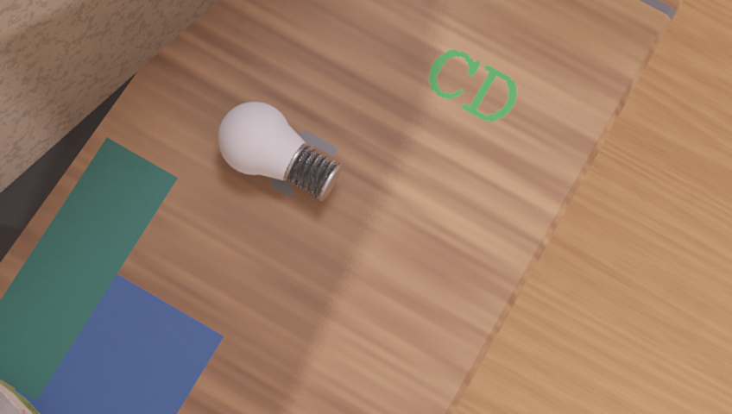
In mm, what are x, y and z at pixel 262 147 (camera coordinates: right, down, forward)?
(-28, -16, 340)

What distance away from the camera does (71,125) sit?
14.05 inches

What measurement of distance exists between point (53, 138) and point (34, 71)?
4.2 cm

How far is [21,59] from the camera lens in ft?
1.001

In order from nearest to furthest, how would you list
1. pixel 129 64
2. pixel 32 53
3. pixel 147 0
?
1. pixel 32 53
2. pixel 147 0
3. pixel 129 64

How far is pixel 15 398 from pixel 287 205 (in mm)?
89

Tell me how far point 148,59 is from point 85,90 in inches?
0.97

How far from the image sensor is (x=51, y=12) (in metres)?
0.299

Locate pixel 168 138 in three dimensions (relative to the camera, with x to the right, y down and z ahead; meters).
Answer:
(-0.056, -0.019, 0.359)

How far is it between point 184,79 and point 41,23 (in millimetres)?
69

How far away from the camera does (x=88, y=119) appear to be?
360 millimetres

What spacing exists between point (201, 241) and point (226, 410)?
0.047m

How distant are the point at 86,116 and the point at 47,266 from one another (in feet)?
0.145

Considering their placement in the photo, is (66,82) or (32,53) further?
(66,82)

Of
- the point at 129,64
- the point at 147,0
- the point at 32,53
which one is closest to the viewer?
the point at 32,53

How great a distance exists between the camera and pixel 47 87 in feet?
1.075

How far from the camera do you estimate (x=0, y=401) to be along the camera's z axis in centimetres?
30.9

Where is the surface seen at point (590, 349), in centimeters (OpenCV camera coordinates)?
(20.9, 13.2, 117.8)

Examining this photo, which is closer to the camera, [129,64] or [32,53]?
[32,53]

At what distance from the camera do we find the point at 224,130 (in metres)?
0.342

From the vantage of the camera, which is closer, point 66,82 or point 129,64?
point 66,82

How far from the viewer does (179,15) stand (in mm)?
356

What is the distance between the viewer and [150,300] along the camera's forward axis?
0.348 meters
